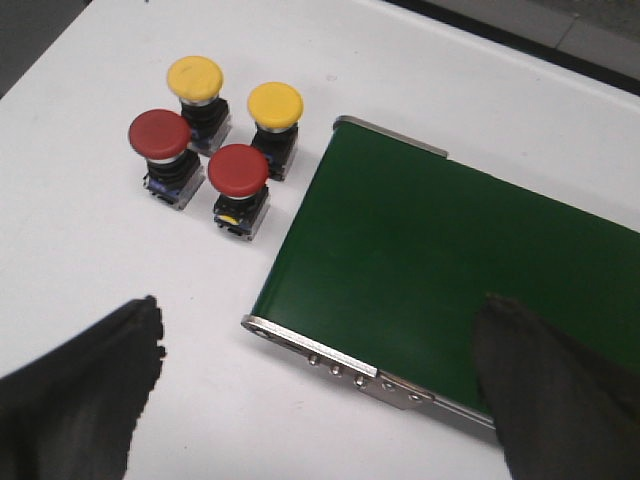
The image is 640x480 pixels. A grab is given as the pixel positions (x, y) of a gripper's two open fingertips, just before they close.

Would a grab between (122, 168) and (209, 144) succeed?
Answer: Yes

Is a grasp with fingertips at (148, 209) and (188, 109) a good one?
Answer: No

